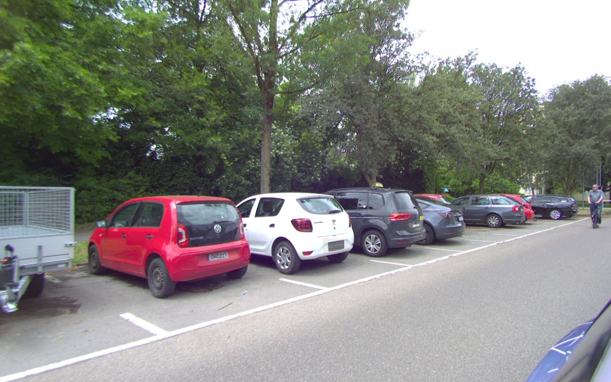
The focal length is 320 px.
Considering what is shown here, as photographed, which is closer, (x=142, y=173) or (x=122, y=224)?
(x=122, y=224)

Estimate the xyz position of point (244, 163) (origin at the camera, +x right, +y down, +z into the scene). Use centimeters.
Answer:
(-314, -135, 1663)

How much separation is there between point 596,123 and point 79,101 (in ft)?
98.6

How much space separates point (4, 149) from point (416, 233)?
1317 centimetres

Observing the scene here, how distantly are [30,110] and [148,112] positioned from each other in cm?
422

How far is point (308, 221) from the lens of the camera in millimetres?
6114

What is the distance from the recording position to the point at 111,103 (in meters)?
12.2

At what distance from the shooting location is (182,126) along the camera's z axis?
14.3 meters

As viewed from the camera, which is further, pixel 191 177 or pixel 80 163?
pixel 191 177

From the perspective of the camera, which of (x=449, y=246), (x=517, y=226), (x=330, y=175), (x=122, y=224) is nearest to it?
(x=122, y=224)

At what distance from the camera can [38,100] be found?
386 inches

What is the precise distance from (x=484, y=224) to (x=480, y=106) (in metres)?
7.84

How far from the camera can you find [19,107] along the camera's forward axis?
8.67 metres

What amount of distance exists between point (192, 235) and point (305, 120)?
1499cm

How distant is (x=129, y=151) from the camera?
15.1 metres

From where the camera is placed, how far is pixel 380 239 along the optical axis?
7.76 metres

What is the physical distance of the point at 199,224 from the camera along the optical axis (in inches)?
195

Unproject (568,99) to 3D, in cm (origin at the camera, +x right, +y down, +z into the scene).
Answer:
(1933, -646, 2404)

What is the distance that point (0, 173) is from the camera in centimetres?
1050

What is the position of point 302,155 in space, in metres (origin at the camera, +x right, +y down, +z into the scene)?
(-0.18, -2.09, 19.99)

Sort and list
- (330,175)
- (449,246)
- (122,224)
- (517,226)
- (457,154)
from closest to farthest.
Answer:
(122,224)
(449,246)
(517,226)
(457,154)
(330,175)

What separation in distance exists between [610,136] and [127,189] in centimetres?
2962

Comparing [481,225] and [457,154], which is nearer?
[481,225]
